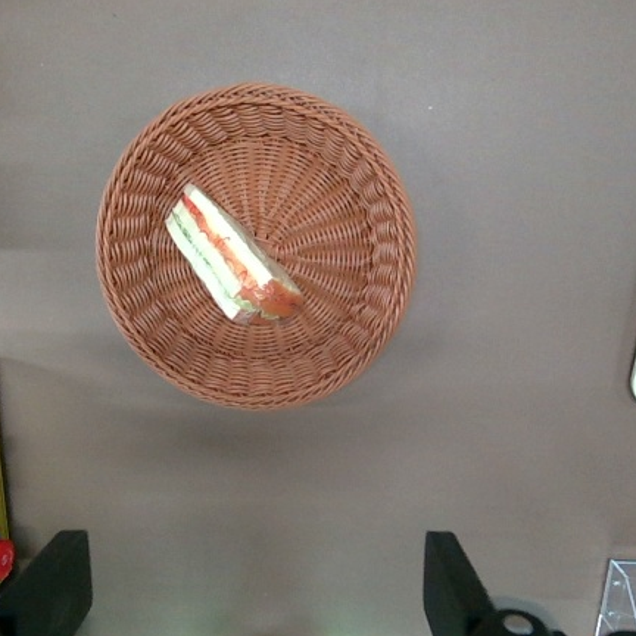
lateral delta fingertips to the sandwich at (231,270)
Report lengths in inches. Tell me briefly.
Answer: Maybe 1.8 inches to the left.
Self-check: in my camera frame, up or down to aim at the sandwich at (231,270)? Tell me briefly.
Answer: Looks like up.
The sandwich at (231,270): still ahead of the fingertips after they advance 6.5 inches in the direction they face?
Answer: yep
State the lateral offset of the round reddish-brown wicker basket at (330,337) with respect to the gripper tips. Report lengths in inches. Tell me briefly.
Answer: That's 1.6 inches to the right.
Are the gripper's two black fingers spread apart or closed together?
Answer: The two black fingers are spread apart.
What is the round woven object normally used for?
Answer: It is normally used for holding or serving things such as food.
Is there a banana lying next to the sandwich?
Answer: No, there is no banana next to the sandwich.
